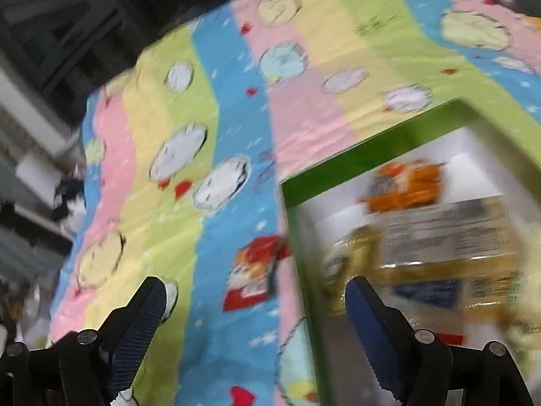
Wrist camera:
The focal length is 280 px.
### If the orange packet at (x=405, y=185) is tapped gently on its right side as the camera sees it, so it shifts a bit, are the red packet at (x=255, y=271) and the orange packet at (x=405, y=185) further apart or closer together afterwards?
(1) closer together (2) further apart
(1) closer together

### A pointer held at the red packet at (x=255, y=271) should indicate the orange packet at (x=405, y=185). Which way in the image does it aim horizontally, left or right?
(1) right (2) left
(1) right

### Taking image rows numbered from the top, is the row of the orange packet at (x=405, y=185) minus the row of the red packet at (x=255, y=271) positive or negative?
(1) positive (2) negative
(2) negative

